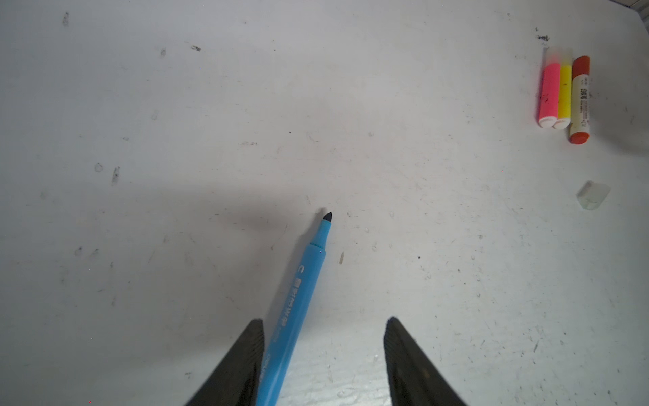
> Give the along-axis distance from the fingertip plane to the slim light-blue marker pen @ (x=299, y=298). Measure in centimetres.
Approximately 4.0 centimeters
> Does the extended centerline of the gripper come within 5 centimeters of the slim light-blue marker pen @ (x=299, y=298)? Yes or no?
Yes
